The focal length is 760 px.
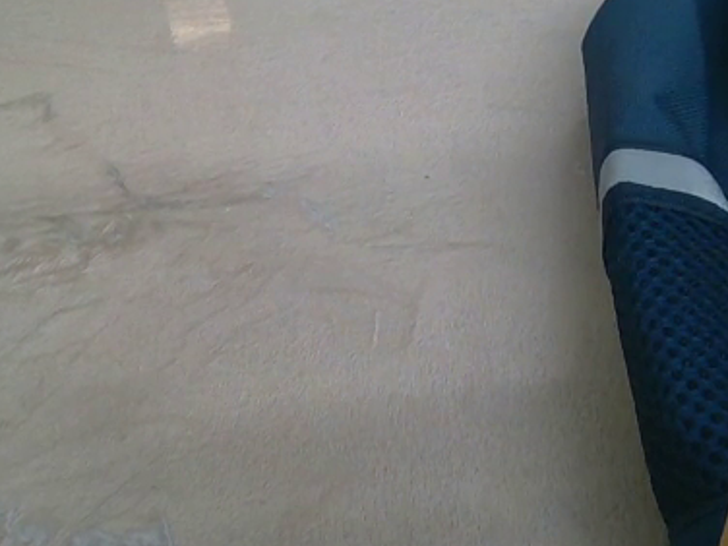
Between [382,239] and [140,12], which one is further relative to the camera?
[140,12]

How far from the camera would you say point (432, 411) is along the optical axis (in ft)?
0.57

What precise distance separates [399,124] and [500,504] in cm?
12.1

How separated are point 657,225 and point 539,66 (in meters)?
0.11

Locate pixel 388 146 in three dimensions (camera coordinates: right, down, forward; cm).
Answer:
(0.7, -3.9, 22.9)

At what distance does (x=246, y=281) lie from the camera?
201mm

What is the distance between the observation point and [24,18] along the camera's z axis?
283 millimetres

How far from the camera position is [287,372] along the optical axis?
183mm

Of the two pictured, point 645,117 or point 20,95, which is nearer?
point 645,117

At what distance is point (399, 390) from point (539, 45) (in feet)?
0.45

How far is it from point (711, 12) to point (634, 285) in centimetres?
9.4

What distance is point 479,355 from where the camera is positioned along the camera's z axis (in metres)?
0.18

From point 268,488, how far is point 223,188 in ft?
0.31

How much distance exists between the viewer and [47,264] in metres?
0.21

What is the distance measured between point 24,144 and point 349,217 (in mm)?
113

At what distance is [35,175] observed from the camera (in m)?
0.23

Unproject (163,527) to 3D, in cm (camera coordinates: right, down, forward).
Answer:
(-4.3, 5.5, 16.2)

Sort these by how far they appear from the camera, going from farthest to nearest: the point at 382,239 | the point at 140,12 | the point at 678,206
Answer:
1. the point at 140,12
2. the point at 382,239
3. the point at 678,206

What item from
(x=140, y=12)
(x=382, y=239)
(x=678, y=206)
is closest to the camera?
(x=678, y=206)

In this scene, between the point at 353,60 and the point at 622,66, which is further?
the point at 353,60

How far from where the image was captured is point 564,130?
0.751 ft

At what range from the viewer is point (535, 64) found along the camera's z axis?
0.25 metres

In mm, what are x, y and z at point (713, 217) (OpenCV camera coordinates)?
(72, -11, 158)
